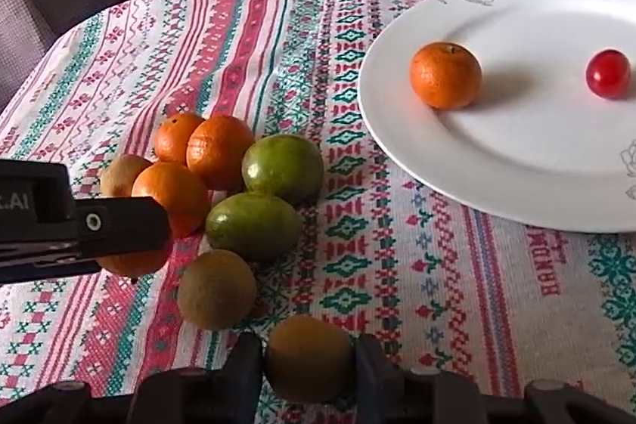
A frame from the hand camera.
### If the items were numbered upward starting from the bottom of the picture, which of the brown fruit seen at x=116, y=178 or the orange fruit seen at x=445, y=72 gets the larger number?
The orange fruit

### Suppose the image is rotated 180 degrees. Which of the small red tomato seen at x=608, y=72 or the brown fruit seen at x=116, y=178 would end up nearer the bottom edge?
The small red tomato

### Rotate this picture by 180°. Which side is the small red tomato seen at x=608, y=72 on relative to the orange fruit seen at x=445, y=72, right or left?
Left

### Would nudging the small red tomato seen at x=608, y=72 leftward in the camera's view give it more room from the brown fruit seen at x=116, y=178?
No

